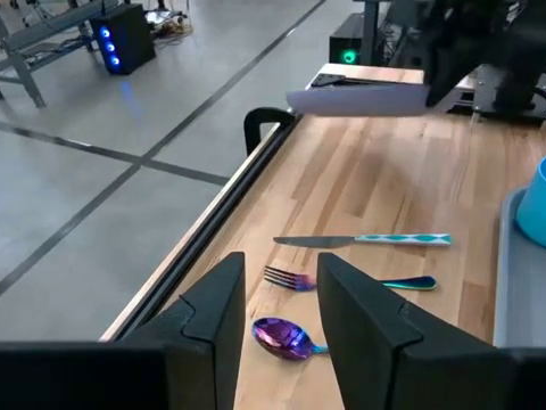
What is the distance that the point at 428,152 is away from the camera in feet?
2.094

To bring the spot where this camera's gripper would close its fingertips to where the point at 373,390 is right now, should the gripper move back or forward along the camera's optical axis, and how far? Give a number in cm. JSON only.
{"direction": "back", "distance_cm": 4.1}

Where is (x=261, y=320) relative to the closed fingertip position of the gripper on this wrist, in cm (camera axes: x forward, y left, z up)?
(28.5, 1.7, -10.4)

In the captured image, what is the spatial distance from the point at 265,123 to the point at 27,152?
7.857ft

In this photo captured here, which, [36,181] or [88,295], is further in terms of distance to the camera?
[36,181]

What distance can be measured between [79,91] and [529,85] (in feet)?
10.840

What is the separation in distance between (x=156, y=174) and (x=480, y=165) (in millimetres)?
1819

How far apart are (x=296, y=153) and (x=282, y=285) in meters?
0.287

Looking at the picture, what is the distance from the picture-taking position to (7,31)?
2451mm

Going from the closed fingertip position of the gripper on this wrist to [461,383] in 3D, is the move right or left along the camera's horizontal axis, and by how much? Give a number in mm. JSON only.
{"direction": "right", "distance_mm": 19}

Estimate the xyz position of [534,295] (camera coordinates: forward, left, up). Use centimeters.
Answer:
(41.9, -28.8, -10.0)

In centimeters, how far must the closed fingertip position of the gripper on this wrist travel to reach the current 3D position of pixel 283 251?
39.2

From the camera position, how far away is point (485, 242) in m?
0.486

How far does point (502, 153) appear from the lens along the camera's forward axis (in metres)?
0.621

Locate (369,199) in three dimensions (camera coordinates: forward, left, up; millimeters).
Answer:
(563, -144, 8)

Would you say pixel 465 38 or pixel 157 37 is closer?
pixel 465 38

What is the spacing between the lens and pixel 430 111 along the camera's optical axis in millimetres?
473

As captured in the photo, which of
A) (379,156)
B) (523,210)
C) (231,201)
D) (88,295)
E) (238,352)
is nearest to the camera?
(238,352)

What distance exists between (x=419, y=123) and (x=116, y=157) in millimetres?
2024

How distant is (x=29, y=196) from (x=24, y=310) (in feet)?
2.795

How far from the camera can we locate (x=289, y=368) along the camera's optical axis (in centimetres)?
38.0

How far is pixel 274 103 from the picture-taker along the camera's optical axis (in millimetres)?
2655

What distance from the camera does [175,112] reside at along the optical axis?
266.2cm

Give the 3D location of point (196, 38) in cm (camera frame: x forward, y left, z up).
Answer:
(385.5, 81.7, 176.5)

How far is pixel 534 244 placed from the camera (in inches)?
18.58

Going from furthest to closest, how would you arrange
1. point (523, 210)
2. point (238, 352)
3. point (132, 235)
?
point (132, 235), point (523, 210), point (238, 352)

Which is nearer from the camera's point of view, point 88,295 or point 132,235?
point 88,295
